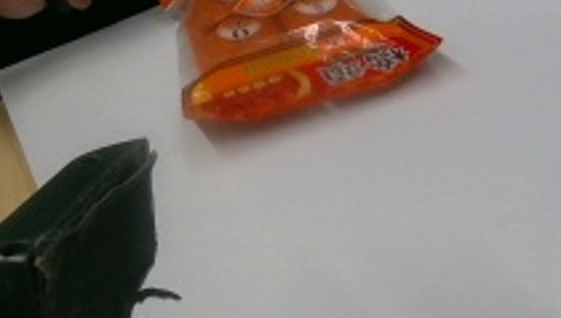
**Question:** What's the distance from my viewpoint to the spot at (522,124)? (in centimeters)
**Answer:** 34.8 cm

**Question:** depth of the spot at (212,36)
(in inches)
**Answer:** 19.4 in

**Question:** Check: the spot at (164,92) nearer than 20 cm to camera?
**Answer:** no

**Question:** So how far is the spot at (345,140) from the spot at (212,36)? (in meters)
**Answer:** 0.177 m

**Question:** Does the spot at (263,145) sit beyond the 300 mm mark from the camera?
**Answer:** yes

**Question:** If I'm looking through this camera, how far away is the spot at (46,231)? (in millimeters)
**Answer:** 69 mm

